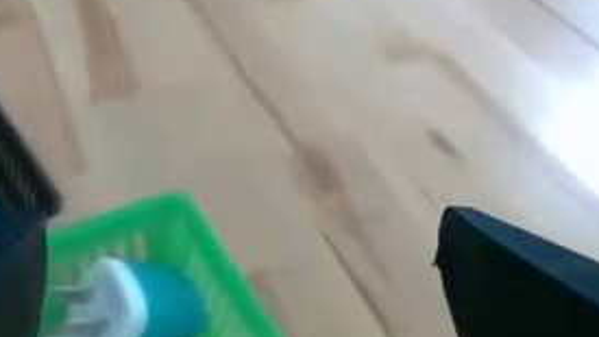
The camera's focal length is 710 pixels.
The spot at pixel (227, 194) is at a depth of 33.0 cm.
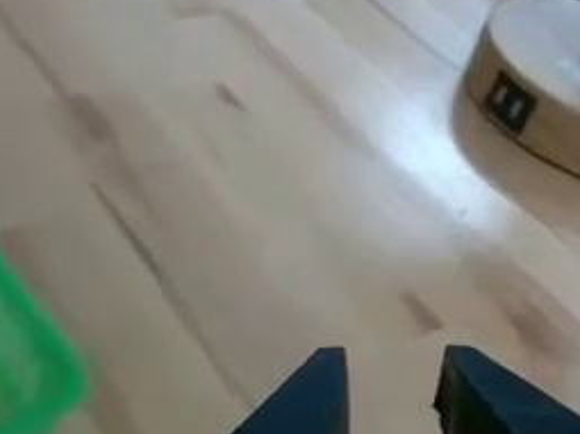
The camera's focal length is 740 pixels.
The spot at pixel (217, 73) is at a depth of 37.1 cm.
